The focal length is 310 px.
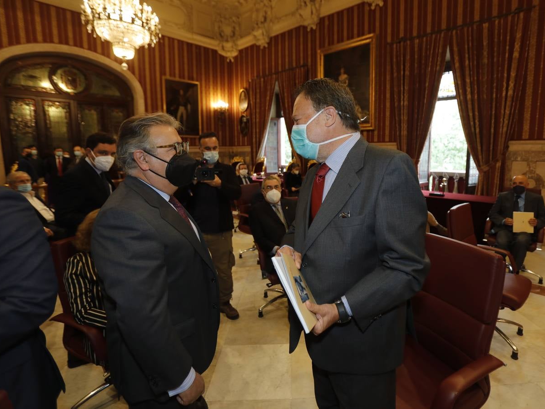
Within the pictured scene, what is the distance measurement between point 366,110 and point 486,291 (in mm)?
6537

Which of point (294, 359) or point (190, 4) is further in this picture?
point (190, 4)

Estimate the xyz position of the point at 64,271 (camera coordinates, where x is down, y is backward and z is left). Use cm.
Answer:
(41, -192, 129)

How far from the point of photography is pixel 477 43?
18.7 feet

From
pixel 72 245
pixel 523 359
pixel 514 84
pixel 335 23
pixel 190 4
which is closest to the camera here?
pixel 72 245

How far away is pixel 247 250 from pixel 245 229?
555 millimetres

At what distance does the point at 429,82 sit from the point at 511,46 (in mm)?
1321

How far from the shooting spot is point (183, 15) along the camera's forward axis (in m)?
9.37

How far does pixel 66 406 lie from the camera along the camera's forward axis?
2.05 m

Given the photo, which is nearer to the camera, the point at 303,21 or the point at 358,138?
the point at 358,138

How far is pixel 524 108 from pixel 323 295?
6245 millimetres

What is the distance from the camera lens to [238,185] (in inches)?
120

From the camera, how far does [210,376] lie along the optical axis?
7.69ft

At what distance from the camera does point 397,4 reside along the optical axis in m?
6.65

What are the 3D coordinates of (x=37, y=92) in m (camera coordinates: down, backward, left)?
(-2.66, -7.42, 5.61)

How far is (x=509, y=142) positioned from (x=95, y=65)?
31.4 ft

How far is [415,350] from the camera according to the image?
5.66ft

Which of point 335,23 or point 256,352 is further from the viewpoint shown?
point 335,23

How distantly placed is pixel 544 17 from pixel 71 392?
7.79m

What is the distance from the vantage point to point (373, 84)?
23.5ft

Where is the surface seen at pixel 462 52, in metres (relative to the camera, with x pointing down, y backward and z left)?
(-2.84, -5.88, -3.53)

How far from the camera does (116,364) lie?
1.22 m

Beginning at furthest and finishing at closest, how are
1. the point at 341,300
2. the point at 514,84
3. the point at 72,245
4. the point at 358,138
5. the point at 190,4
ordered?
the point at 190,4, the point at 514,84, the point at 72,245, the point at 358,138, the point at 341,300
